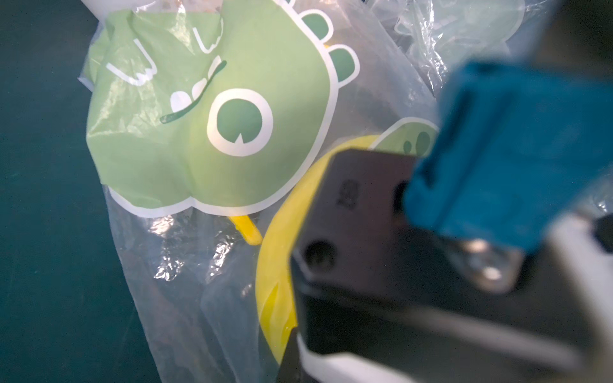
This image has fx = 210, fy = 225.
Quick one: depth of the point at (170, 144) (cm)? Use a full sentence. -> The point at (170, 144) has a depth from the camera of 13.2 cm.
Please tell me the depth of the point at (56, 27) as seen from the camera. In cm, please. Use a full sentence. -> From where the picture was taken, the point at (56, 27) is about 20.1 cm away.
So how far away from us is the point at (106, 266) in this picture (cm)? Use a full sentence. -> From the viewpoint of this photo, the point at (106, 266) is 13.2 cm away.
Could you check if the point at (233, 12) is closer to the camera than 8 cm? Reply YES or NO. -> NO
How far from the camera would you say the point at (130, 246) is (cm)? Tell me briefly. -> The camera depth at the point at (130, 246) is 13.5 cm.
Estimate depth: the point at (110, 227). In cm, please. Use a full sentence. -> From the lens, the point at (110, 227) is about 13.8 cm away.
